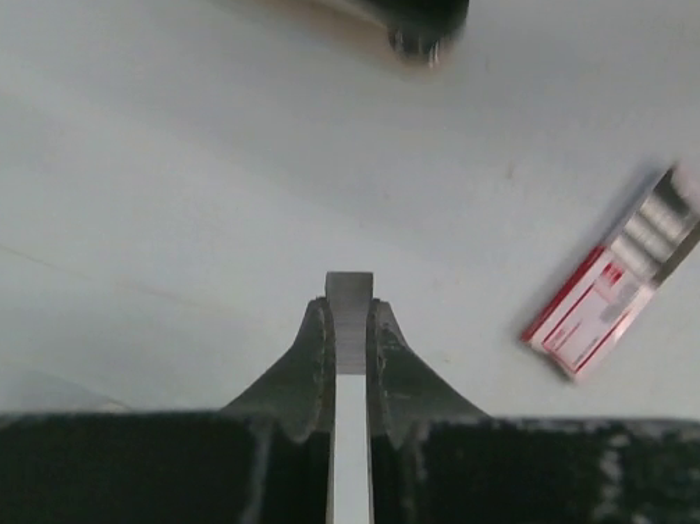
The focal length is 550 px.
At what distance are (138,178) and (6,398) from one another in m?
0.127

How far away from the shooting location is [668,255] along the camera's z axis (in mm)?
293

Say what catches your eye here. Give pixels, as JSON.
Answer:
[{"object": "thin grey strip", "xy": [351, 293]}]

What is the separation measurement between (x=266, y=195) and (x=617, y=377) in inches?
8.56

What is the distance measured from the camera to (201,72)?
0.269 m

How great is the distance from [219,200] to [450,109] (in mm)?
129

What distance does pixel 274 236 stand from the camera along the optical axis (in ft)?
0.914

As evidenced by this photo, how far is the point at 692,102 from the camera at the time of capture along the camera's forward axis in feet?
0.966

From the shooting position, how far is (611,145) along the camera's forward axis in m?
0.292

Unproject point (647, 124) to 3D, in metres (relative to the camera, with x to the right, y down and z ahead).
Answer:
(0.164, -0.076, 0.293)

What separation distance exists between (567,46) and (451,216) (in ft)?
0.365

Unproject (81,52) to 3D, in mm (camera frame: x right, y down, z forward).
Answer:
(-132, -103, 263)

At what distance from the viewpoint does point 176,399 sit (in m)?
0.280

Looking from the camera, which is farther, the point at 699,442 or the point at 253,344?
the point at 253,344

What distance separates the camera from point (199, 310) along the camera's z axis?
0.278 metres

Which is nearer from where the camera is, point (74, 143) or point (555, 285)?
point (74, 143)

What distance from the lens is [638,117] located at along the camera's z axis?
29.2cm
